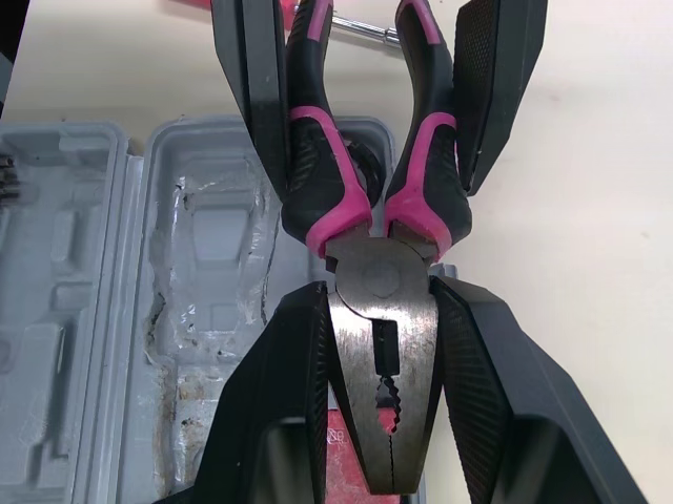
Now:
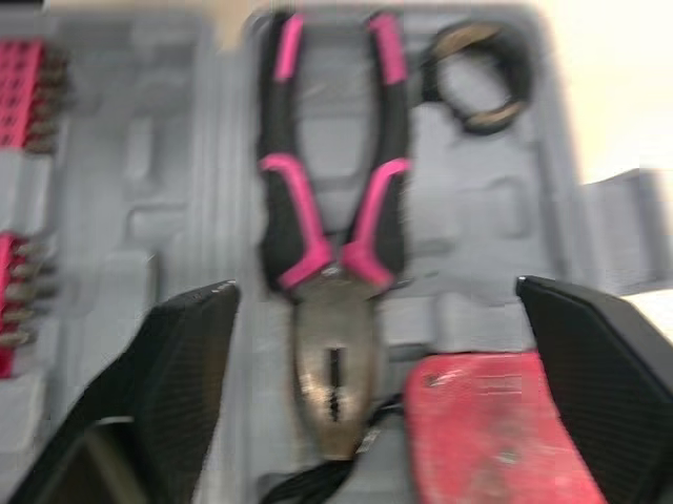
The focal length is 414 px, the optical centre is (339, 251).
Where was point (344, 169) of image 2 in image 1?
[227, 253]
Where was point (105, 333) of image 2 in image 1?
[20, 390]
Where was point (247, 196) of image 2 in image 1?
[139, 280]
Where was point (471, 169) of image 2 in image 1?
hidden
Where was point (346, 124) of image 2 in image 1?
[232, 214]
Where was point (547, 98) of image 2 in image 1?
hidden
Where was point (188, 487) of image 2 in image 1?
on the gripper
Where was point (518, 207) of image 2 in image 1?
hidden
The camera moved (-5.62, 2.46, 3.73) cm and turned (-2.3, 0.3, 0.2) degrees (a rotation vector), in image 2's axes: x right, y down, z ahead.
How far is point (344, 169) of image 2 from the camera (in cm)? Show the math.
In image 1: (227, 253)
Lens distortion: small
Without the rotation = (227, 253) rotated by (2.3, -0.3, -0.2) degrees = (225, 237)
Parallax in x = 225 - 344 = -119 px
Pixels from centre = 225 - 339 = -114 px
Depth = (focal length * move right - pixels from centre * move ahead) / parallax = (414 * (-5.62) - (-114) * 3.73) / (-119) = (-2326.68 - (-425.22)) / (-119) = -1901.46 / (-119) = 16.0 cm
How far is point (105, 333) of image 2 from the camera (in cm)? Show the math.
In image 1: (20, 390)
Lens distortion: small
Without the rotation = (20, 390) rotated by (2.3, -0.3, -0.2) degrees = (21, 373)
Parallax in x = 21 - 105 = -84 px
Pixels from centre = 21 - 339 = -318 px
Depth = (focal length * move right - pixels from centre * move ahead) / parallax = (414 * (-5.62) - (-318) * 3.73) / (-84) = (-2326.68 - (-1186.14)) / (-84) = -1140.54 / (-84) = 13.6 cm
